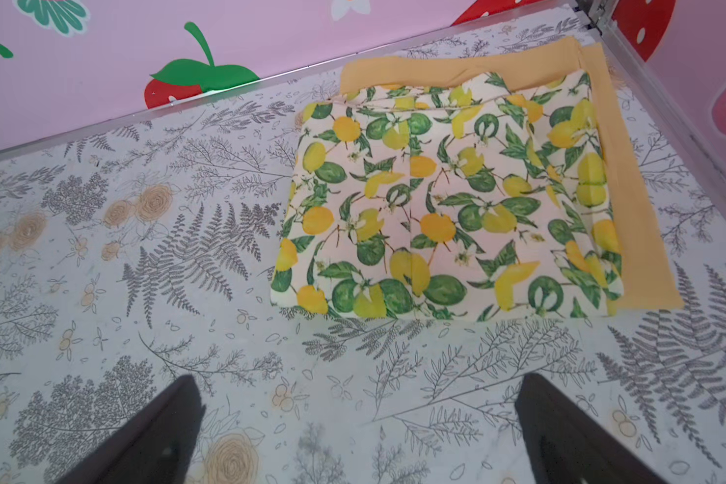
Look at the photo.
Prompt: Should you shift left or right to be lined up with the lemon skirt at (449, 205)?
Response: right

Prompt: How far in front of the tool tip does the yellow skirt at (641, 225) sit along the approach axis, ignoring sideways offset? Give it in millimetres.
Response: 152 millimetres

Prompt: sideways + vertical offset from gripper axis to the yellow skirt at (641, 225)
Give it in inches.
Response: 8.1 inches right and 1.2 inches down

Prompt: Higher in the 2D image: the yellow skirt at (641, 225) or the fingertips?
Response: the yellow skirt at (641, 225)

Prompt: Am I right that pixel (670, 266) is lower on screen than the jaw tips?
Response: no

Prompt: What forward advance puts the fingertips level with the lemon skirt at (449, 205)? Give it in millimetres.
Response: 149 millimetres

